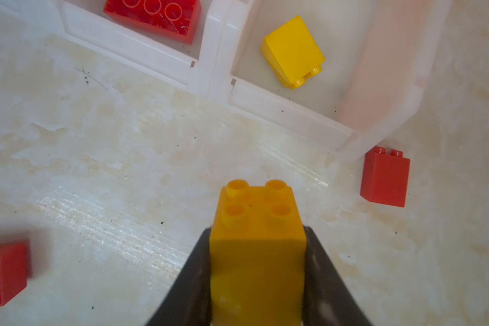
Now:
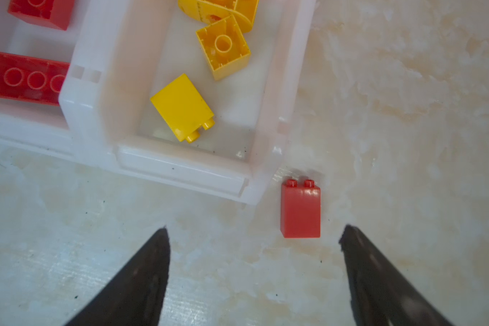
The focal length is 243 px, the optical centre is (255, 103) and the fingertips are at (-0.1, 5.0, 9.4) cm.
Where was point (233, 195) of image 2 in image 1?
[332, 149]
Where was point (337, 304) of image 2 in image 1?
[406, 276]
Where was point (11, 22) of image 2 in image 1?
out of view
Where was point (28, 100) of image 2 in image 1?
[143, 23]
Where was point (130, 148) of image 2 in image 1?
[245, 82]
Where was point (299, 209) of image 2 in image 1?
[387, 176]
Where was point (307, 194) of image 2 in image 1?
[397, 163]
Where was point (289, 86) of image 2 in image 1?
[431, 41]
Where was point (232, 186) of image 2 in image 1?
[334, 140]
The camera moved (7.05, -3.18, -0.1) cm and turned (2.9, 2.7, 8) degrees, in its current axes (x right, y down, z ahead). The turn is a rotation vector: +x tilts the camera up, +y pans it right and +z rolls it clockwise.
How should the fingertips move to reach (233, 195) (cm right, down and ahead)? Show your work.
In image 1: (332, 149)
Lens distortion: small
Without the rotation = (332, 149) rotated by (-2.9, -2.7, -8) degrees = (327, 151)
Disparity in x = 327 - 233 = 94 px
Pixels from centre = 327 - 255 = 72 px
Depth = (focal length * move right - pixels from centre * move ahead) / disparity = (243 * 7.05 - 72 * (-0.1)) / 94 = (1713.15 - (-7.2)) / 94 = 1720.35 / 94 = 18.3 cm
Right of the camera ≈ -1.6 cm
Down from the camera ≈ 6.5 cm
Offset = (right, down, depth) - fingertips = (-1.6, 6.5, 18.3) - (-0.1, 5.0, 9.4) = (-1.5, 1.5, 8.9) cm
If I closed now, would that point be between the fingertips? no
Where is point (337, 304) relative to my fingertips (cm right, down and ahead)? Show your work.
In image 1: (406, 276)
Lens distortion: small
Without the rotation = (406, 276) rotated by (-2.9, -2.7, -8) degrees = (419, 267)
Disparity in x = 419 - 337 = 82 px
Pixels from centre = 419 - 255 = 164 px
Depth = (focal length * move right - pixels from centre * move ahead) / disparity = (243 * 7.05 - 164 * (-0.1)) / 82 = (1713.15 - (-16.4)) / 82 = 1729.55 / 82 = 21.1 cm
Right of the camera ≈ 7.1 cm
Down from the camera ≈ 16.4 cm
Offset = (right, down, depth) - fingertips = (7.1, 16.4, 21.1) - (-0.1, 5.0, 9.4) = (7.2, 11.4, 11.7) cm
If I closed now, would that point be between the fingertips? no
